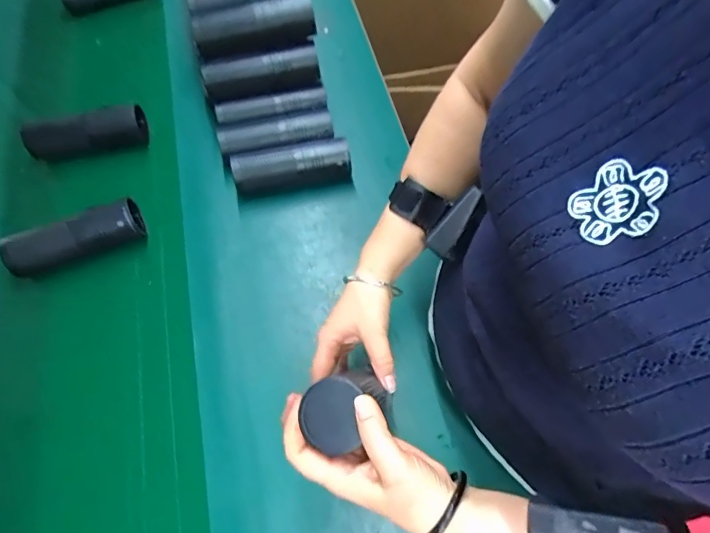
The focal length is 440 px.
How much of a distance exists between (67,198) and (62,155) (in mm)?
67

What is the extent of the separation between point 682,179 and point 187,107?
67.7cm

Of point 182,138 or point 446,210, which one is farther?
point 182,138

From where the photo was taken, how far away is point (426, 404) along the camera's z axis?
505 millimetres

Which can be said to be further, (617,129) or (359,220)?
(359,220)

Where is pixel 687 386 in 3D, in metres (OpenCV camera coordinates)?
(0.116, 0.042, 0.153)

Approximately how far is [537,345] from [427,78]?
111.6 cm

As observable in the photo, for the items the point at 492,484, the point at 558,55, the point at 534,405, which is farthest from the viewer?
the point at 492,484

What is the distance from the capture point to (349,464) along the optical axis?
0.317 meters

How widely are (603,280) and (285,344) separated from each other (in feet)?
1.396

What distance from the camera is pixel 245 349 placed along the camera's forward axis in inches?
21.40

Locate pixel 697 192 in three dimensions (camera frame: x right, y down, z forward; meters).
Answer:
(0.126, -0.027, 0.160)

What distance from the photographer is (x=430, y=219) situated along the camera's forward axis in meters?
0.412

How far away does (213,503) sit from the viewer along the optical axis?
482mm

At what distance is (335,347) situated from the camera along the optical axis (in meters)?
0.416

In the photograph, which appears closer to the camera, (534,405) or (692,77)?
(692,77)

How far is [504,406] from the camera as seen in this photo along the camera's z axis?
342 millimetres

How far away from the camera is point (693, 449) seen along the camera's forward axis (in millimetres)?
157

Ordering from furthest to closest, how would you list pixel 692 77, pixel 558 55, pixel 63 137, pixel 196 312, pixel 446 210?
1. pixel 63 137
2. pixel 196 312
3. pixel 446 210
4. pixel 558 55
5. pixel 692 77

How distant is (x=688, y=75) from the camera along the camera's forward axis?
16.4 centimetres

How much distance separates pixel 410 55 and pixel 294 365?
126.4 centimetres

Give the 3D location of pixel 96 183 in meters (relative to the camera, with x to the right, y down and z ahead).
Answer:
(-0.413, -0.132, 0.698)

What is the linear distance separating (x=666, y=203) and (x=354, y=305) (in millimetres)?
291
